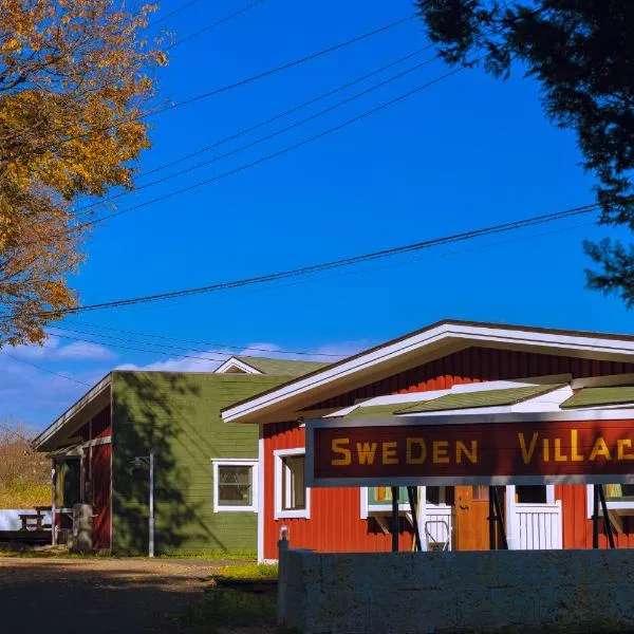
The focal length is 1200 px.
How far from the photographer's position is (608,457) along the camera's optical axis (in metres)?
13.0

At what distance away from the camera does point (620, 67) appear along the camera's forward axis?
34.2 ft

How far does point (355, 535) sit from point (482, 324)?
5.09 m

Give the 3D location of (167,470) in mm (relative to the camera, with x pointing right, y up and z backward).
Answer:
(-3731, -3837, -29859)

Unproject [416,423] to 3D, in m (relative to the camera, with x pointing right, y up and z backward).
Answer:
(1.13, -1.20, -13.52)

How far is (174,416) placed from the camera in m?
30.1

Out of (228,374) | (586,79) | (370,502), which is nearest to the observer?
(586,79)

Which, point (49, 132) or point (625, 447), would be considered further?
point (49, 132)

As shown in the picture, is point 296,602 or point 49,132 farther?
point 49,132

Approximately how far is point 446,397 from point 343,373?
2616mm

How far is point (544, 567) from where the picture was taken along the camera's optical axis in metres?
12.2

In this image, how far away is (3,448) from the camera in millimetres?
67312

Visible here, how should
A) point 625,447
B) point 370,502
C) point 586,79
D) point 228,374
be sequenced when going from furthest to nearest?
point 228,374 > point 370,502 > point 625,447 > point 586,79

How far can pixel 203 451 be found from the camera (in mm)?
30203

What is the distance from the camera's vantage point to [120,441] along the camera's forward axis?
29.7 meters

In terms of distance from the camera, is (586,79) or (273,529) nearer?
(586,79)

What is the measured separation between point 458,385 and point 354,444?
7984 millimetres

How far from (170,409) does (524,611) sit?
743 inches

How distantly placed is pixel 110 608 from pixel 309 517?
29.8 ft

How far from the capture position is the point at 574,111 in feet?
36.1

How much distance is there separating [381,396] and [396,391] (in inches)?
13.6

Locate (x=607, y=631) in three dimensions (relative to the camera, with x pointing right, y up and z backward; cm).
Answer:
(291, -315, -1198)

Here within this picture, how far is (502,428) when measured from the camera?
13312mm
